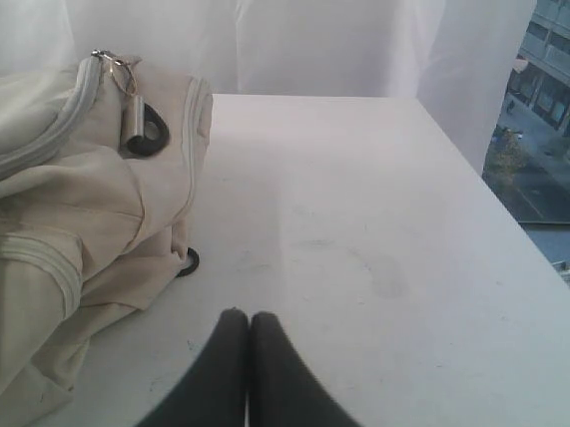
<question>How far do the fingertips need to slide left or right to match up with the bag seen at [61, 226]? A rough figure will do. Answer in a sentence.</question>
<answer>The sideways correction needed to align the end effector with the bag is 89 mm left.</answer>
<question>Robot self-check: advance 90 mm in gripper direction; still short of the bag?</question>
<answer>Yes</answer>
